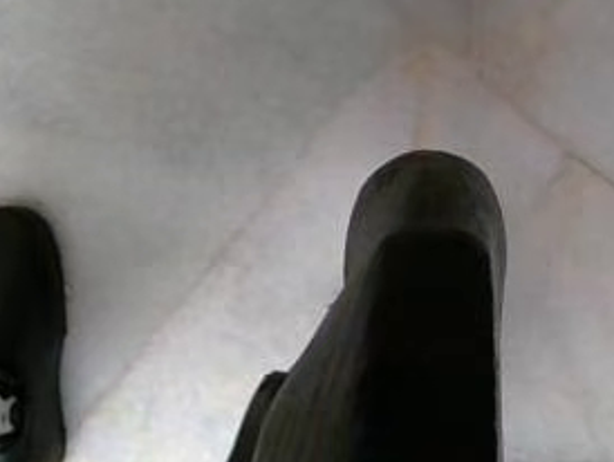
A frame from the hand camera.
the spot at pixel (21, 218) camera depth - 67 centimetres
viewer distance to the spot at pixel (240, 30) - 65 centimetres
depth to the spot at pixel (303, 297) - 66 centimetres
